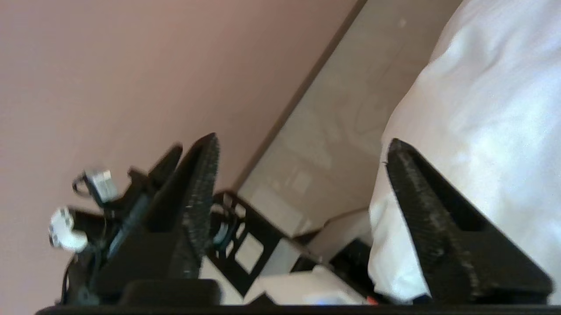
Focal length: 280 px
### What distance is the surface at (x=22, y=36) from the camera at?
Its depth is about 57.4 centimetres.

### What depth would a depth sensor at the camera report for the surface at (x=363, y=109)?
108.4 centimetres from the camera.

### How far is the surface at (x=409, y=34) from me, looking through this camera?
About 106.9 centimetres from the camera.

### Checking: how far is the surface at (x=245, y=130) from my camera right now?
Around 109.8 centimetres.

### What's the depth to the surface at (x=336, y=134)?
About 111.6 centimetres.

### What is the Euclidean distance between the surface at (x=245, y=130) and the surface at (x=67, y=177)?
It's about 57.7 centimetres.

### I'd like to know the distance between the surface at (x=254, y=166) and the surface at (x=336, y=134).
Best guess: 38.3 centimetres.

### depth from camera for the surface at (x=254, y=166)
Roughly 124.5 centimetres from the viewpoint.

